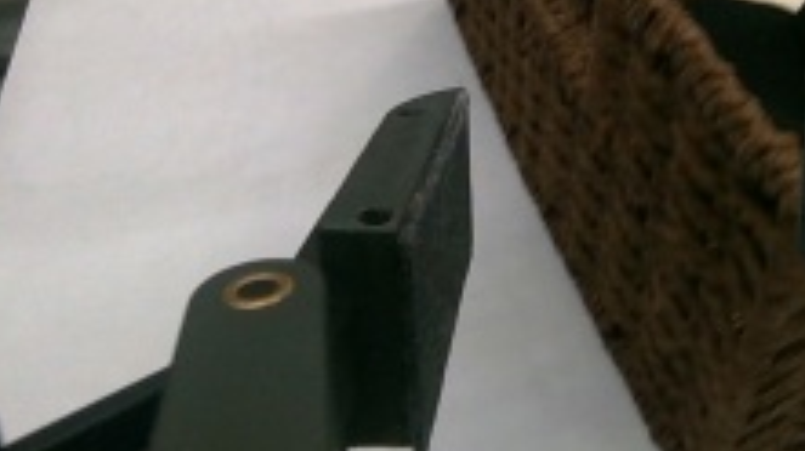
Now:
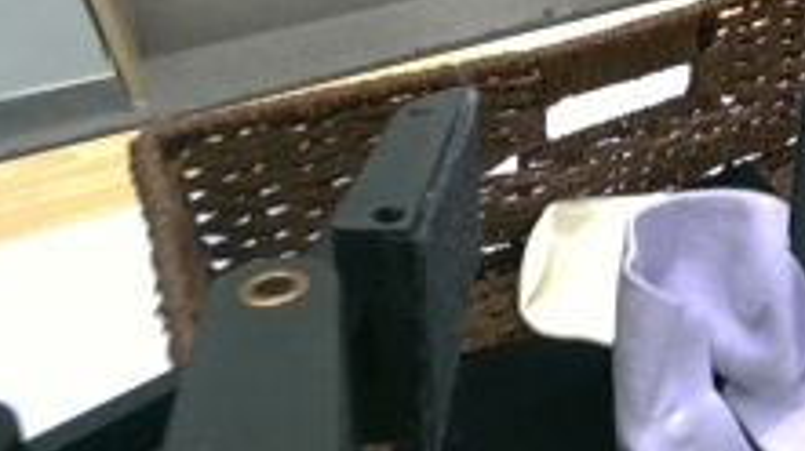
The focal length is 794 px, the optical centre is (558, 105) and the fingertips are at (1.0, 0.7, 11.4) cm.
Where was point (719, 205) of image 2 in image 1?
out of view
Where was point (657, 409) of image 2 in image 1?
out of view
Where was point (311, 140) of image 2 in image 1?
out of view
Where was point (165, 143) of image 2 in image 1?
out of view
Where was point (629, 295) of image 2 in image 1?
out of view
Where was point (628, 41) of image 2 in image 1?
out of view
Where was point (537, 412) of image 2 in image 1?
[734, 41]
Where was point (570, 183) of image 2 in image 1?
out of view
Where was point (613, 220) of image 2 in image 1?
out of view
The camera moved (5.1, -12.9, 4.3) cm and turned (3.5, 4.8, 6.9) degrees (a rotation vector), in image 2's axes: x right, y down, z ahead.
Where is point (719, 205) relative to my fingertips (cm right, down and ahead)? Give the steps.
In image 1: out of view, so can't triangulate
Estimated depth ≈ 27.9 cm
Right of the camera = (x − centre x) × depth / focal length = (719 − 558) × 27.9 / 794 = 5.7 cm
Down from the camera = (y − centre y) × depth / focal length = (205 − 105) × 27.9 / 794 = 3.5 cm
From the fingertips = (right, down, depth) − fingertips = (5.7, 3.5, 27.9) − (1.0, 0.7, 11.4) = (4.7, 2.8, 16.5) cm
Would the fingertips close on that exact spot? no
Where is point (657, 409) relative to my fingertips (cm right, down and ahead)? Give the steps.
In image 1: out of view, so can't triangulate
Estimated depth ≈ 26.3 cm
Right of the camera = (x − centre x) × depth / focal length = (657 − 558) × 26.3 / 794 = 3.3 cm
Down from the camera = (y − centre y) × depth / focal length = (409 − 105) × 26.3 / 794 = 10.1 cm
From the fingertips = (right, down, depth) − fingertips = (3.3, 10.1, 26.3) − (1.0, 0.7, 11.4) = (2.3, 9.4, 14.9) cm
Would the fingertips close on that exact spot? no
